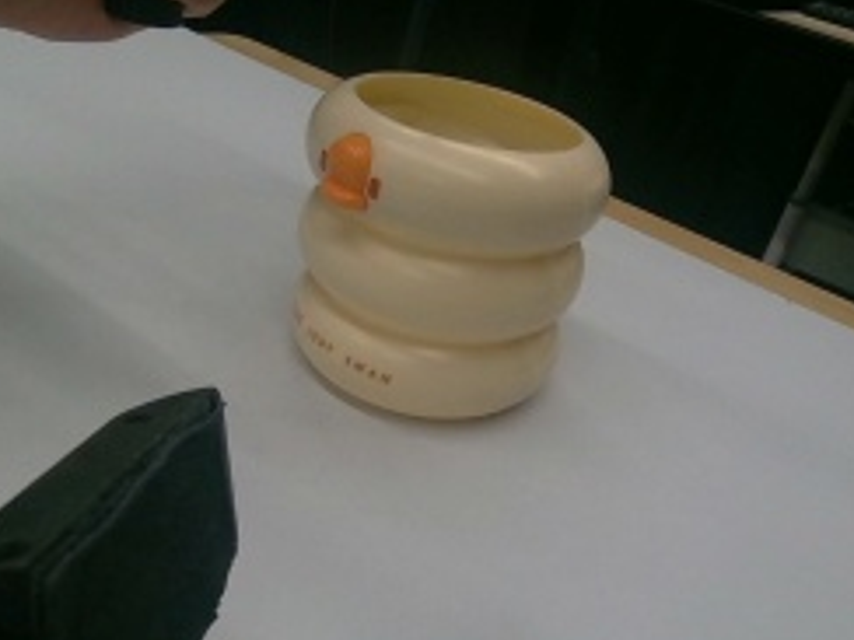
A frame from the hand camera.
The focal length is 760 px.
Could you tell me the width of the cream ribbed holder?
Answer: The cream ribbed holder: about 95 mm.
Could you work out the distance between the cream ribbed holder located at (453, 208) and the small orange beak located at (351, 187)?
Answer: 31 mm
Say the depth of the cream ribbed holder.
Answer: It's 222 mm away.
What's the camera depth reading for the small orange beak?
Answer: Estimated at 224 mm.
